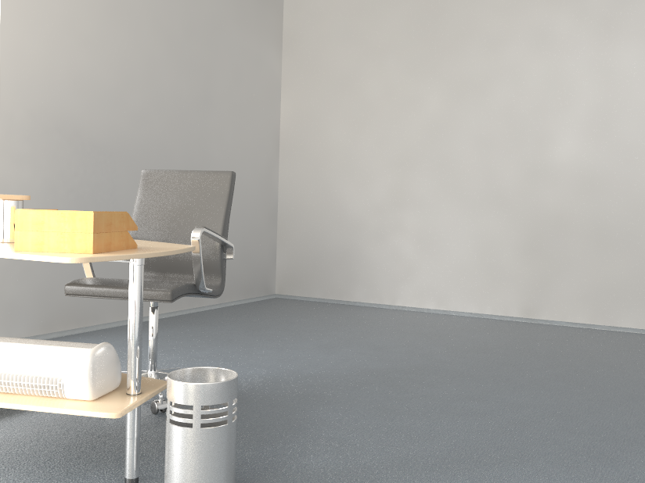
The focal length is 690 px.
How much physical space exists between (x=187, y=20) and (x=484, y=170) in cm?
273

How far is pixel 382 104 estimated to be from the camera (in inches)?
248

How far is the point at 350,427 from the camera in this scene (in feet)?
9.18

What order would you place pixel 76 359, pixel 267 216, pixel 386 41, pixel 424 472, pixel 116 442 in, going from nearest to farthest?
pixel 76 359 → pixel 424 472 → pixel 116 442 → pixel 386 41 → pixel 267 216

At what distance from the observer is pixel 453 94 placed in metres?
5.97

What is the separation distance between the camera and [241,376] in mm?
3609

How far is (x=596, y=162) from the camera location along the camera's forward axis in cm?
543

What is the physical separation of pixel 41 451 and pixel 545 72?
4707 mm

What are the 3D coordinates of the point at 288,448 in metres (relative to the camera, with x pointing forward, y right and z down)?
(2.54, -0.12, 0.75)

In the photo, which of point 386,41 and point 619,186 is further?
point 386,41

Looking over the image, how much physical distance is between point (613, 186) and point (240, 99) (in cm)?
323

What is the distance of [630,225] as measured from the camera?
5.33m

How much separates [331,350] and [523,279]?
85.3 inches

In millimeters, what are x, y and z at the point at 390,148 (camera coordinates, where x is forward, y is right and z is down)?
(6257, 621, -840)

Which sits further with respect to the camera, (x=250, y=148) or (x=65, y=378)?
(x=250, y=148)

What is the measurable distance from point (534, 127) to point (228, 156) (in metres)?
2.61

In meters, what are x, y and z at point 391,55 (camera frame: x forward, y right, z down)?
(6.23, 0.63, -1.68)

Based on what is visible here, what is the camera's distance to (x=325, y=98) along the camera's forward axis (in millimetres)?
6564

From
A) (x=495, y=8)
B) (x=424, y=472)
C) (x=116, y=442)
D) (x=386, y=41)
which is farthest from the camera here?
(x=386, y=41)

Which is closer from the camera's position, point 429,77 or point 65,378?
point 65,378

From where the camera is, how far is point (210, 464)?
6.59 ft

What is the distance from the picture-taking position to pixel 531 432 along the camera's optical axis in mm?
2791

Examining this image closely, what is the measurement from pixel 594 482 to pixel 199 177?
2151 millimetres
